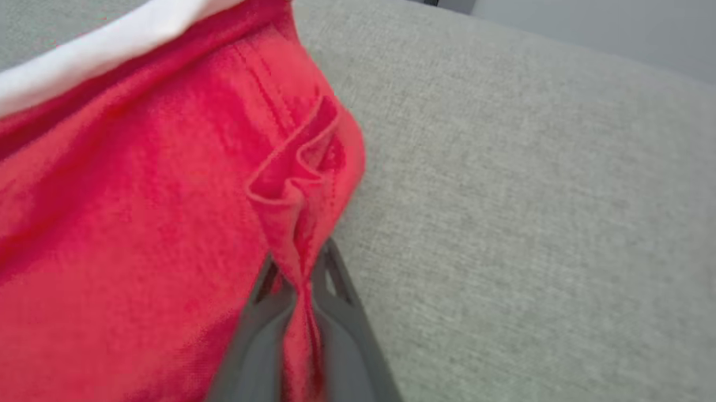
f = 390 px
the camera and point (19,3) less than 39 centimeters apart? yep
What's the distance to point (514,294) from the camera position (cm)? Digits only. 13.1
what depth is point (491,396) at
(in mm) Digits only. 113
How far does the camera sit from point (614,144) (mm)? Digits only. 175
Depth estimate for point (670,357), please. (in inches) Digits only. 5.0
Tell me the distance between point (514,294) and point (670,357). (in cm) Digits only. 5.1
